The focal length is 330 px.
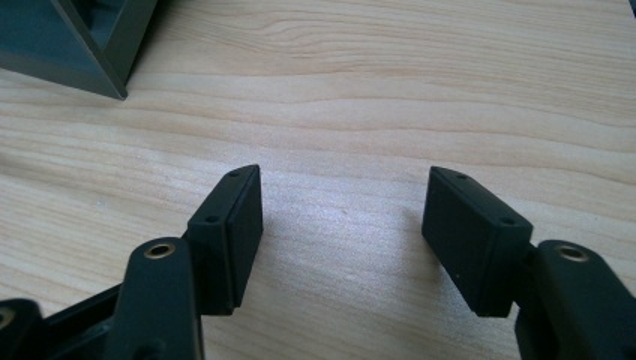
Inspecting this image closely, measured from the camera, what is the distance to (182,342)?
0.046m

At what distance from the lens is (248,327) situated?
95 millimetres

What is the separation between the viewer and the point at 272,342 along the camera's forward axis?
3.66 inches

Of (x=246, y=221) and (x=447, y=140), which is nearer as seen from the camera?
(x=246, y=221)

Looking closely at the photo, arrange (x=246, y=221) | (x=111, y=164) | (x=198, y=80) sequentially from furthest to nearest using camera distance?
(x=198, y=80) > (x=111, y=164) > (x=246, y=221)

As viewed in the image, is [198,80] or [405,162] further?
[198,80]

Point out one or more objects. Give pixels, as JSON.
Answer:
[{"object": "basket", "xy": [77, 45]}]

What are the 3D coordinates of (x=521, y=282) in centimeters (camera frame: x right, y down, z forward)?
(4.2, 2.1, 6.7)

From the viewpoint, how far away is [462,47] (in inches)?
6.08

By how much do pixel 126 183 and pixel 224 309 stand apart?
0.239 ft

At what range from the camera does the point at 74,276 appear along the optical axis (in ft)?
0.333

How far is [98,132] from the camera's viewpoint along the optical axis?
128 mm

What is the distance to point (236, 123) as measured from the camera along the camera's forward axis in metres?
0.131

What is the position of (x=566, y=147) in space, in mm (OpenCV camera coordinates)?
(97, -13, 127)

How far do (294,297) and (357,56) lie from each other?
4.32 inches

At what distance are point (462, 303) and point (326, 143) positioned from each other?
72 millimetres

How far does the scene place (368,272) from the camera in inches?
4.03

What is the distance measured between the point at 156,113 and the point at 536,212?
0.149 meters
